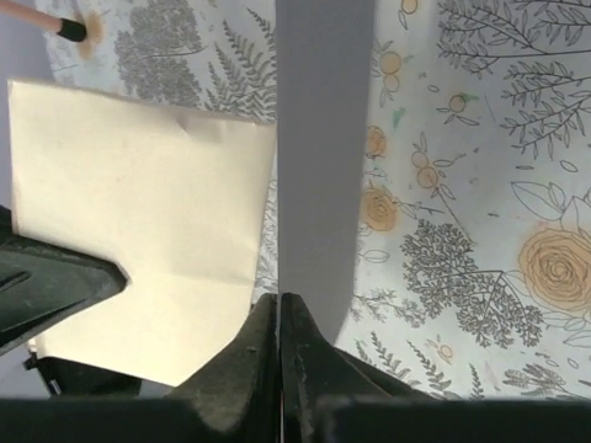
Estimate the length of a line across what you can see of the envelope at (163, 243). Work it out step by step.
True size ≈ 9.4 cm
Opposite edges: (12, 216), (257, 260)
Apparent size = √((257 - 12)² + (260 - 216)²) = 249 px
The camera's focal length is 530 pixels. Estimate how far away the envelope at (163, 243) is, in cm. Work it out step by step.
Distance from the camera = focal length · true size / apparent size = 530 · 9.4 / 249 = 20.0 cm
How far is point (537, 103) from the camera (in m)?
0.220
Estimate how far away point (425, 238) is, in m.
0.289
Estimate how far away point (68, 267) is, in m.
0.205
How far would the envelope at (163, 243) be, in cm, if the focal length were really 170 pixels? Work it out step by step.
Distance from the camera = focal length · true size / apparent size = 170 · 9.4 / 249 = 6.4 cm
